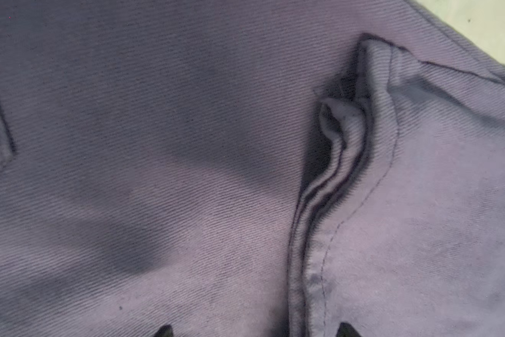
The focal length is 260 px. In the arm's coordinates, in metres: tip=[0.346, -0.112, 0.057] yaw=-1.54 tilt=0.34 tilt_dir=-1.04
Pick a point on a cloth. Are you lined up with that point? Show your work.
Cloth: at (116, 73)
Where the gripper would land: (227, 263)
Gap right in the picture ≈ -0.039 m
Gap up in the picture ≈ 0.084 m
Picture right, in the arm's axes = (cos(yaw), sin(yaw)) = (cos(-1.54), sin(-1.54)) = (0.031, -1.000)
Picture up, in the arm's axes = (-sin(yaw), cos(yaw)) = (1.000, 0.031)
Move = gap right * picture right + gap up * picture up = -0.039 * (0.031, -1.000) + 0.084 * (1.000, 0.031) = (0.083, 0.042) m
Target = tip + move = (0.346, -0.112) + (0.083, 0.042) = (0.429, -0.070) m
Length of the move = sqrt(0.083^2 + 0.042^2) = 0.093 m
Lined up (within 0.02 m)? 0.093 >= 0.02, so no
